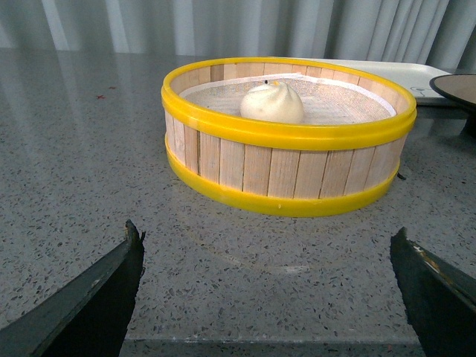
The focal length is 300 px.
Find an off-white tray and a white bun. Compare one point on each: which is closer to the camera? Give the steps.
Off-white tray: at (416, 74), depth ≈ 64.4 cm
White bun: at (273, 103), depth ≈ 25.0 cm
Depths: 25.0 < 64.4
Answer: white bun
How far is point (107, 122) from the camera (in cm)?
33.5
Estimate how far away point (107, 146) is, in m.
0.286
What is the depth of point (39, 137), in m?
0.294
